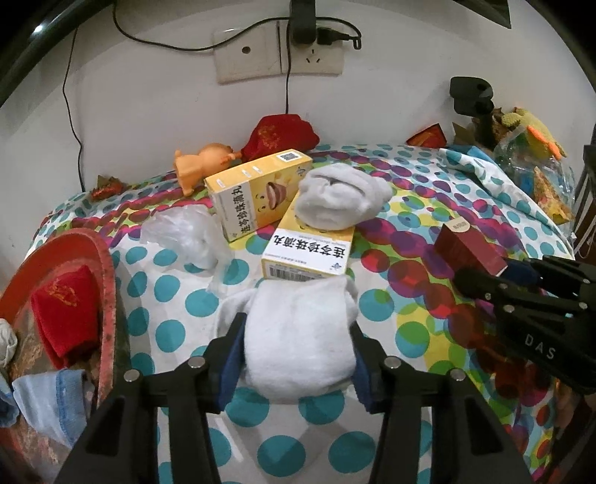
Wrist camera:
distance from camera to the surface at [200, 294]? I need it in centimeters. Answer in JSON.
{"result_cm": 15.1}
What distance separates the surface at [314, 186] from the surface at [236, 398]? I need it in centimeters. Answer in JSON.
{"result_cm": 13.2}
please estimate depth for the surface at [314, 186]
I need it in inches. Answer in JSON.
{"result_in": 5.4}
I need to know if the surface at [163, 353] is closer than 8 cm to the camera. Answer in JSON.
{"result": false}
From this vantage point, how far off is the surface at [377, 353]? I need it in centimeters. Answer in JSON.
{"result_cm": 8.2}
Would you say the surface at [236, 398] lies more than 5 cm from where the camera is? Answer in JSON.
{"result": true}
